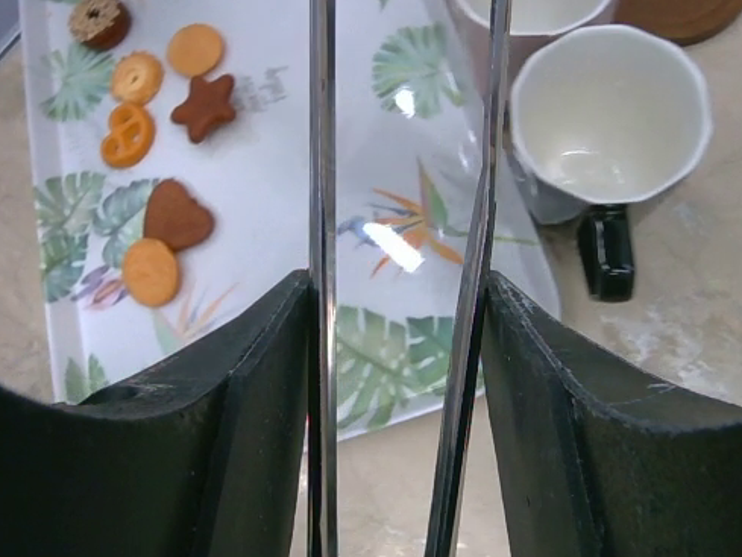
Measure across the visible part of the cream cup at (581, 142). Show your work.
Physical span ≈ 7.4 cm
Endpoints: (510, 105), (667, 187)
Span in pixels = sqrt((667 - 510)^2 + (187 - 105)^2) = 177 px
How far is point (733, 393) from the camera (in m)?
0.31
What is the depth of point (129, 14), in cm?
45.5
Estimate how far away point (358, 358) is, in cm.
34.9
